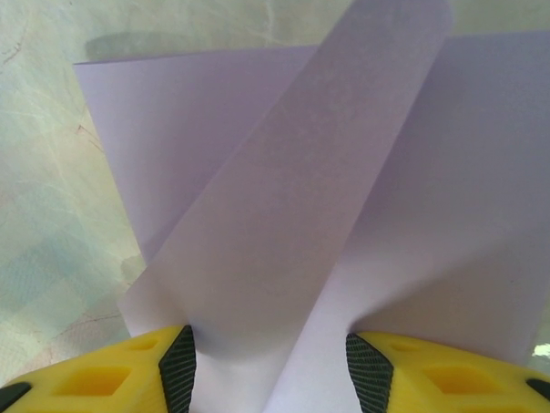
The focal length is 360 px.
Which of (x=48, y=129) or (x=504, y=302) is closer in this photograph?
(x=504, y=302)

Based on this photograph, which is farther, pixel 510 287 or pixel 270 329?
pixel 270 329

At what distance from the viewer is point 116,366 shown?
0.230ft

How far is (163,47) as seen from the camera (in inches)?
2.85

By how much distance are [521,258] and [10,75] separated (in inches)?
5.05

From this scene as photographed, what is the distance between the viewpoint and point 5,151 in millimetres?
117

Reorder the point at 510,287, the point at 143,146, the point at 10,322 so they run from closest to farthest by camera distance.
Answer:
the point at 510,287, the point at 143,146, the point at 10,322

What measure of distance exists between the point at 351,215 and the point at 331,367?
0.049 meters

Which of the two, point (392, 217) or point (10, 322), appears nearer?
point (392, 217)

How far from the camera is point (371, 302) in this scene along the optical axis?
0.261 feet

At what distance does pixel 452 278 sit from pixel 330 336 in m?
0.035

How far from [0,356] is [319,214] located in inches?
11.47

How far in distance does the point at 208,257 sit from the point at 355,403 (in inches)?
2.31

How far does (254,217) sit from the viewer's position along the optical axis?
7.5 centimetres

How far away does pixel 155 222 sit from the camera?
95 millimetres

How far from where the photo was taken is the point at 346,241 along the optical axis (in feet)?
0.241

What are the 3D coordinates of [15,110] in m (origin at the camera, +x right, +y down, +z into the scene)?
(-0.076, -0.028, 0.103)

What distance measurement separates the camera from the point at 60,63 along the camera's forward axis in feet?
0.283

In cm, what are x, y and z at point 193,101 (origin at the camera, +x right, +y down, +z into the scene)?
(-1.7, -2.2, 7.5)

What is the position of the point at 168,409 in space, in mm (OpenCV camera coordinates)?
(-21, 41, 71)

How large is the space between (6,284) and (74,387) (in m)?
0.149

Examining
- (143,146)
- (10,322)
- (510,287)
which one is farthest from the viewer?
(10,322)

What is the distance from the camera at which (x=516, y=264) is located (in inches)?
2.47
